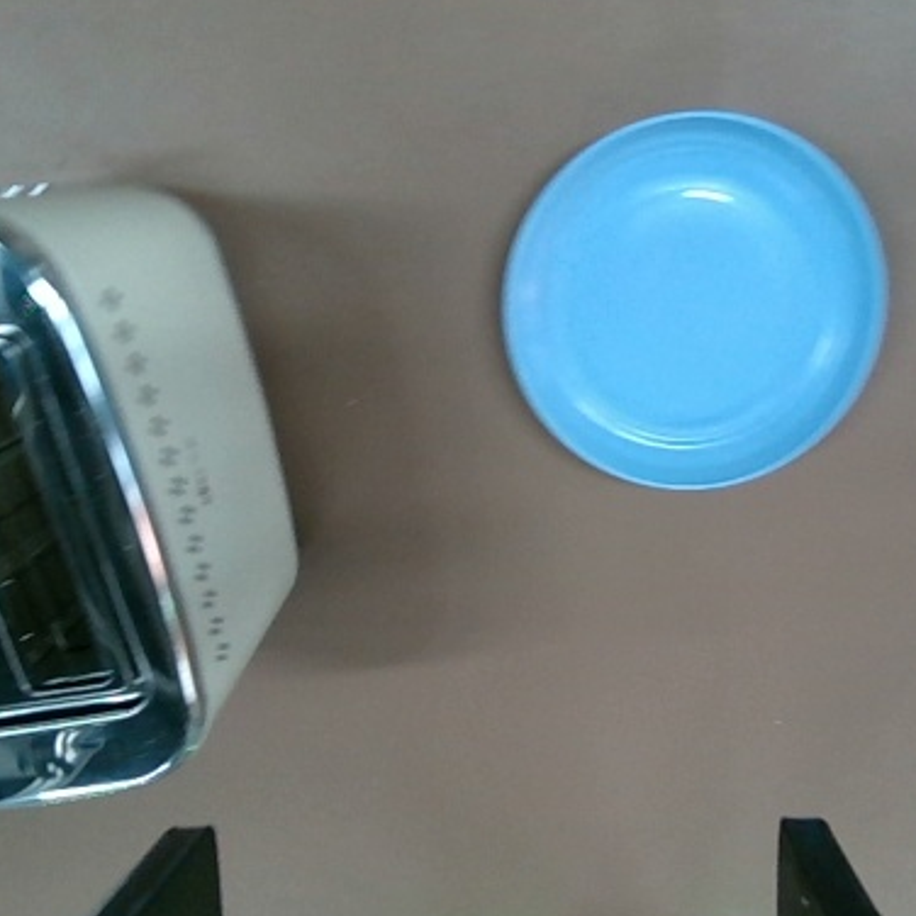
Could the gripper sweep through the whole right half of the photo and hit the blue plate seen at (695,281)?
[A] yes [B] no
A
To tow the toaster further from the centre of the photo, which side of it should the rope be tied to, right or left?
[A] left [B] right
A
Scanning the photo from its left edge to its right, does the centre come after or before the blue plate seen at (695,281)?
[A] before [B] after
A
